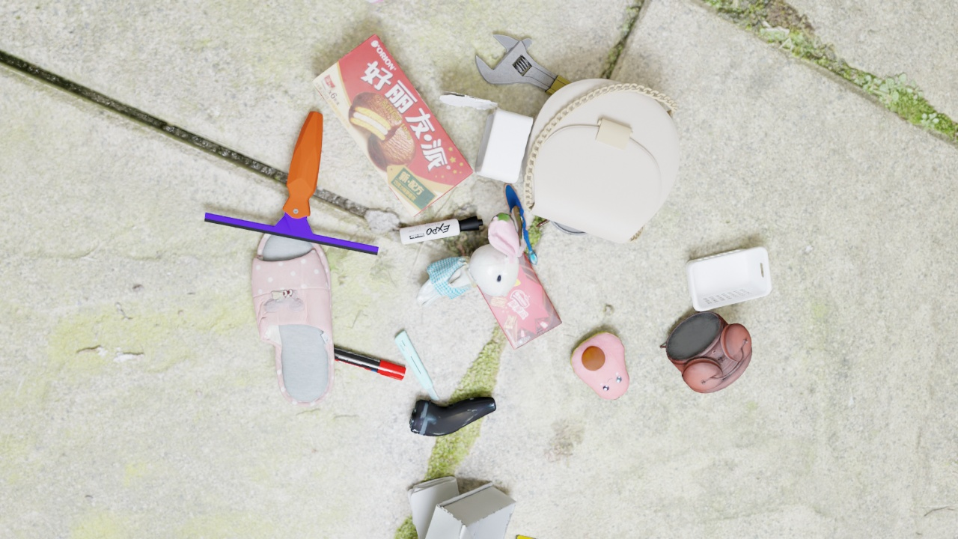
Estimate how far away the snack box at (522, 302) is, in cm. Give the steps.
Opposite edges: (520, 258), (557, 325)
Physical size across the line of sight ≈ 12.1 cm
Size in pixels = √((557 − 520)² + (325 − 258)²) = 77 px
Focal length ≈ 690 px
Distance from the camera = focal length × physical size ÷ size in pixels = 690 × 12.1 ÷ 77 = 108.4 cm
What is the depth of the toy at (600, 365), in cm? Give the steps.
Opposite edges: (604, 331), (604, 399)
Physical size across the line of sight ≈ 10.8 cm
Size in pixels = 399 − 331 = 68 px
Distance from the camera = focal length × physical size ÷ size in pixels = 690 × 10.8 ÷ 68 = 109.6 cm
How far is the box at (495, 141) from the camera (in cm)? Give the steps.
Opposite edges: (439, 99), (533, 122)
Physical size across the line of sight ≈ 13.7 cm
Size in pixels = √((533 − 439)² + (122 − 99)²) = 97 px
Distance from the camera = focal length × physical size ÷ size in pixels = 690 × 13.7 ÷ 97 = 97.5 cm
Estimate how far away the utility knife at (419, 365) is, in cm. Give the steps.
Opposite edges: (398, 332), (434, 400)
Physical size across the line of sight ≈ 12.2 cm
Size in pixels = √((434 − 398)² + (400 − 332)²) = 77 px
Distance from the camera = focal length × physical size ÷ size in pixels = 690 × 12.2 ÷ 77 = 109.3 cm
